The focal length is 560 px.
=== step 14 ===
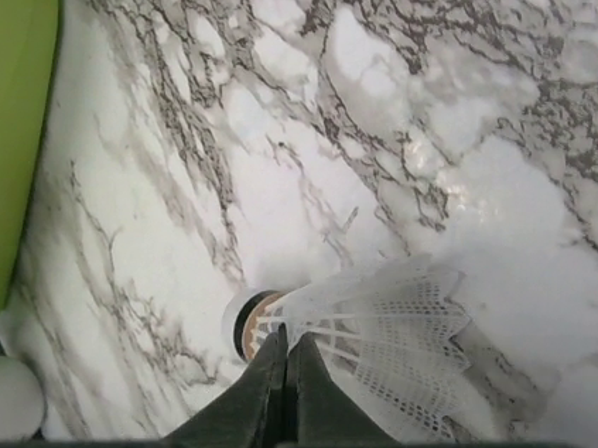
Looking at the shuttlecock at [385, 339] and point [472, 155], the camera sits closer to point [472, 155].
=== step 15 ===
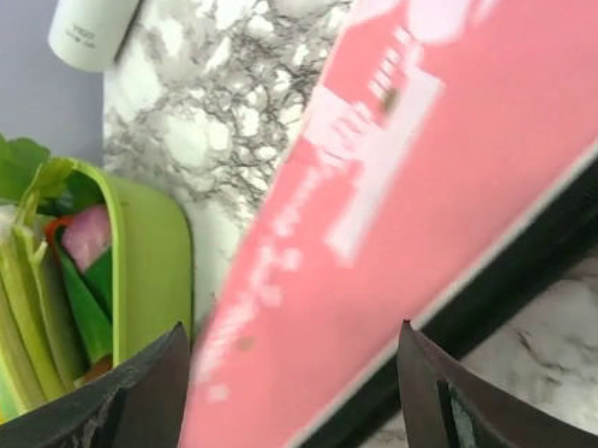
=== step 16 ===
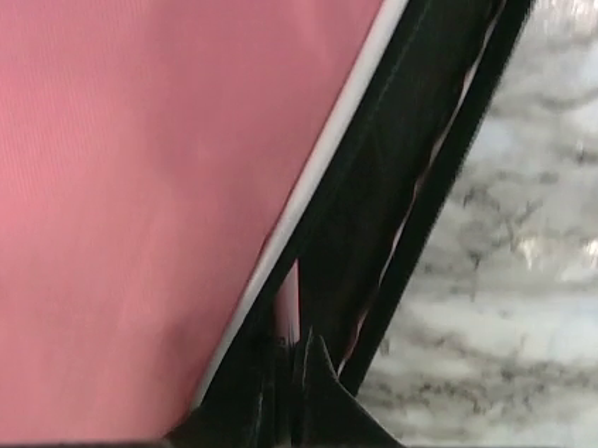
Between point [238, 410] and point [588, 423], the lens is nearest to point [238, 410].
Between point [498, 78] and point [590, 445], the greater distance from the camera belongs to point [590, 445].
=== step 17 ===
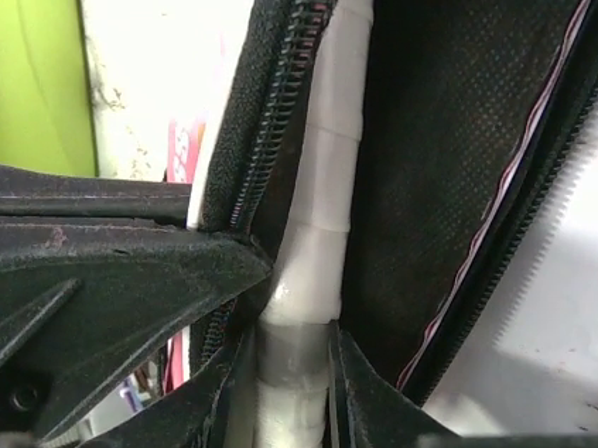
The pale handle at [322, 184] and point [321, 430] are 0.072 m apart.
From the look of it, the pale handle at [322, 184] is 0.130 m from the camera.
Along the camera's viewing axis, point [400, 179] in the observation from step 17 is 0.136 m out.
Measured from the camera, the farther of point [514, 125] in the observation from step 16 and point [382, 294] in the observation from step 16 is point [382, 294] in the observation from step 16.
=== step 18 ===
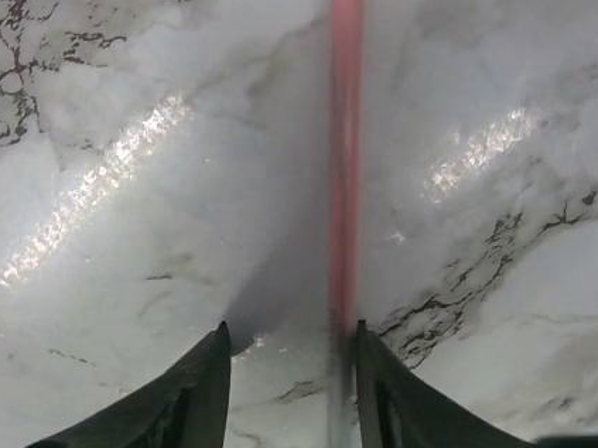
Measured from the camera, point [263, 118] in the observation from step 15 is 0.414 m away.
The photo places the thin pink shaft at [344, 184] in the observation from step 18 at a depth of 0.136 m.
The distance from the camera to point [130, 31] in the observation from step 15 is 0.589 m.
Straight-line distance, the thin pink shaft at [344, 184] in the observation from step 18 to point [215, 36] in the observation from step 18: 0.044 m.
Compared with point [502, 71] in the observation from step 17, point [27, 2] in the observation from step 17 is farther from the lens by 0.250 m.
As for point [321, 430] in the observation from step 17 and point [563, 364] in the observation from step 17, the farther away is point [321, 430] in the observation from step 17.
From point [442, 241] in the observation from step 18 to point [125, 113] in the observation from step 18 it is 0.082 m.
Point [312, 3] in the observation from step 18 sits 0.124 m from the camera.
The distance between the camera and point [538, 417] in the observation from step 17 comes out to 0.120 m.
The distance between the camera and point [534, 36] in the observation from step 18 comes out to 0.124 m.
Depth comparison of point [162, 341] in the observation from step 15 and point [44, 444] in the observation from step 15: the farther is point [162, 341] in the observation from step 15.
